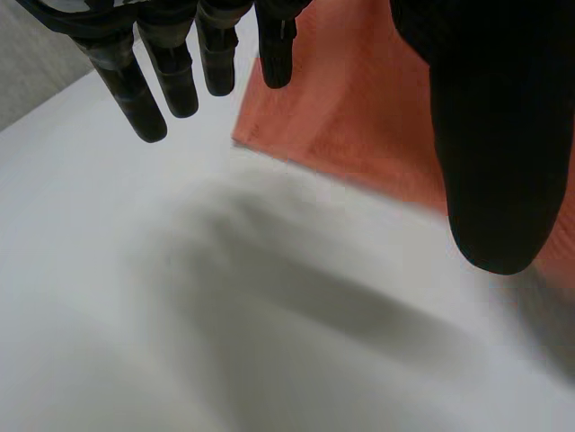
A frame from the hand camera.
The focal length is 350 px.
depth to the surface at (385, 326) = 156 mm.
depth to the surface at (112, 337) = 191 mm.
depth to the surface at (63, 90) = 588 mm.
